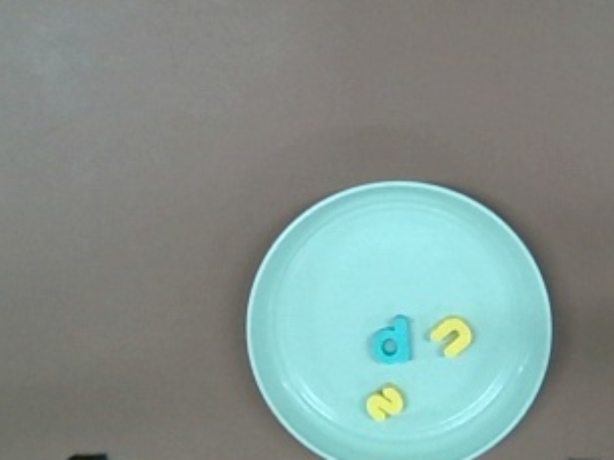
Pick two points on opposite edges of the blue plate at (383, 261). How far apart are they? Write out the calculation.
Physical size ≈ 19.7 cm
Opposite edges: (248, 328), (551, 328)
Size in pixels = 551 - 248 = 303 px
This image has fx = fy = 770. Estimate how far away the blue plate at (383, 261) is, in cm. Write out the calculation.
Depth = focal length × physical size / size in pixels = 770 × 19.7 / 303 = 50.1 cm
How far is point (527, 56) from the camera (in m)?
0.502
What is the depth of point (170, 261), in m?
0.526
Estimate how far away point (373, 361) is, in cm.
52.4
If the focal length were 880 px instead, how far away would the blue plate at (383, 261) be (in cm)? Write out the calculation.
Depth = focal length × physical size / size in pixels = 880 × 19.7 / 303 = 57.2 cm
